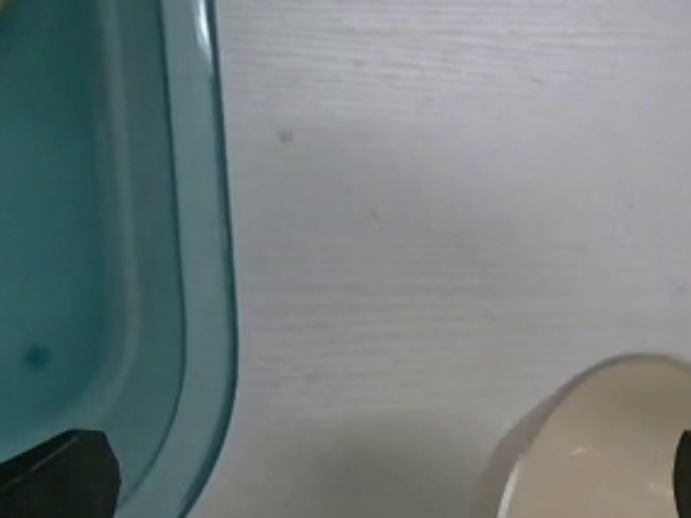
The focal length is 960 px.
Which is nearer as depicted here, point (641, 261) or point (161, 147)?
point (161, 147)

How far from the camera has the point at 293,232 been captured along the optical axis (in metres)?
0.34

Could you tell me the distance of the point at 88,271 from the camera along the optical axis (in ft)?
1.06

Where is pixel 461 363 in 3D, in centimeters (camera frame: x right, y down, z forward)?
(4.3, 3.9, 34.9)

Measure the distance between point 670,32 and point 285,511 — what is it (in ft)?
0.75

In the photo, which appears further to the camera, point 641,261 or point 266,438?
point 641,261

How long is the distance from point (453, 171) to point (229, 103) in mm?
82

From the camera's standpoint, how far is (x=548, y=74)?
35.3cm

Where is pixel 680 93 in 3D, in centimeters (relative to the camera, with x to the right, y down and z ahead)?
(12.9, -6.3, 36.3)

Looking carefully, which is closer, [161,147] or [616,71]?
[161,147]

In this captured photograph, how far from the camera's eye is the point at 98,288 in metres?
0.33

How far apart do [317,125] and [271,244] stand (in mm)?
44

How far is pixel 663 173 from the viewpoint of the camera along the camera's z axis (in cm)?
36.3

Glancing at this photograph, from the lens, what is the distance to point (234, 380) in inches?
10.10

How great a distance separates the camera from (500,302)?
13.84 inches

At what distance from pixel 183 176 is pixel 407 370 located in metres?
0.13

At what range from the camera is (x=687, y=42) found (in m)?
0.36

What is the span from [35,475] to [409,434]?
9.22 inches

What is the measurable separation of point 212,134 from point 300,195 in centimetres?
8.6

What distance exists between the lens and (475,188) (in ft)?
1.14

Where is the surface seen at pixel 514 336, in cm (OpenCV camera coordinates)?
(6.4, 2.9, 35.3)
